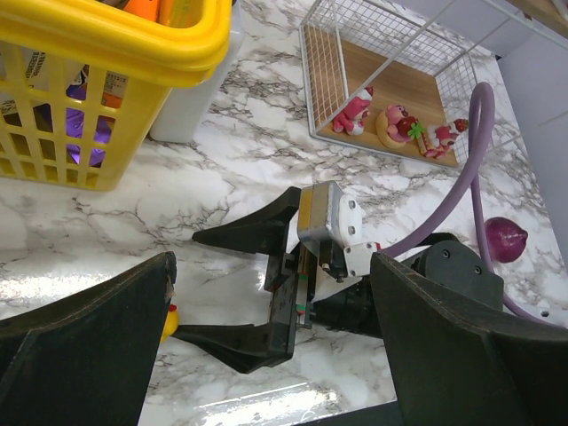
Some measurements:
Query: What depth does the camera see the spot at pixel [281, 381] at?
a. 10.1 centimeters
b. 35.2 centimeters
c. 18.9 centimeters
Result: b. 35.2 centimeters
Query: Distance of the spot at pixel [149, 153] from the lens?
a. 10.4 centimeters
b. 19.3 centimeters
c. 36.0 centimeters
d. 67.0 centimeters
Result: c. 36.0 centimeters
Query: depth from camera for the spot at pixel [544, 226]
a. 122.3 centimeters
b. 212.0 centimeters
c. 70.6 centimeters
d. 40.7 centimeters
Result: c. 70.6 centimeters
Query: From where this photo was taken, how far away is the spot at pixel [113, 114]?
a. 33.1 centimeters
b. 18.8 centimeters
c. 10.7 centimeters
Result: b. 18.8 centimeters
Query: Could you work out the distance between the spot at pixel [244, 160] and the spot at pixel [531, 218]?
a. 61.3 centimeters
b. 91.7 centimeters
c. 41.0 centimeters
Result: a. 61.3 centimeters
Query: Relative to the spot at pixel [374, 286], how far back does the spot at pixel [531, 218] sit?
a. 205.9 centimeters
b. 85.2 centimeters
c. 132.4 centimeters
d. 54.8 centimeters
Result: d. 54.8 centimeters
Query: Quick check: how far is the spot at pixel [113, 114] from the spot at pixel [281, 381]?
a. 29.1 centimeters
b. 14.0 centimeters
Result: a. 29.1 centimeters
Query: So how far away from us is the spot at pixel [244, 160] in this picture?
a. 41.2 centimeters
b. 15.6 centimeters
c. 25.4 centimeters
d. 67.0 centimeters
Result: a. 41.2 centimeters
